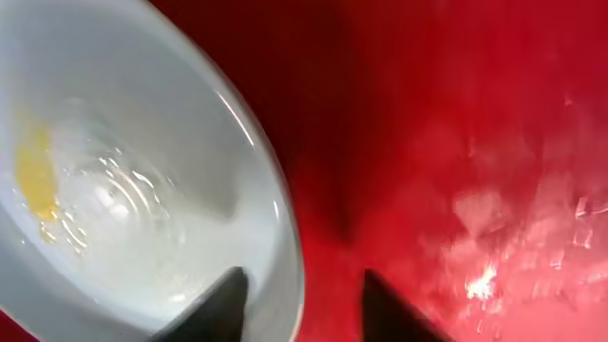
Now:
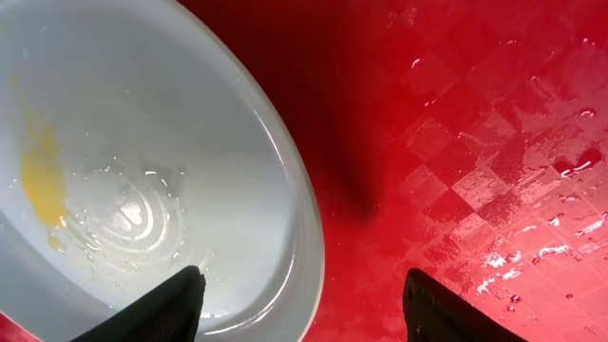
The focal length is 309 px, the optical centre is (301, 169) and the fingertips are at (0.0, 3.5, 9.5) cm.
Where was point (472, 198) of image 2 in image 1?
[473, 223]
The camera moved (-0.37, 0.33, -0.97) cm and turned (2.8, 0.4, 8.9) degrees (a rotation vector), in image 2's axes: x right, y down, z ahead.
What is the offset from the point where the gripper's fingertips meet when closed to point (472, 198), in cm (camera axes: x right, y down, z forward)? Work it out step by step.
Same point in image 1: (473, 223)
Lens distortion: small, but the shift is too small to rely on once the turn is undone
Depth by eye ~ 10.2 cm
Right of the camera = (x - centre x) * depth / focal length = (472 - 301) * 10.2 / 309 = 5.6 cm
Down from the camera = (y - centre y) * depth / focal length = (198 - 169) * 10.2 / 309 = 1.0 cm
From the fingertips = (right, down, depth) - fingertips = (5.6, 1.0, 10.2) - (0.0, 3.5, 9.5) = (5.6, -2.5, 0.7) cm
If I closed now, would that point be between the fingertips? no
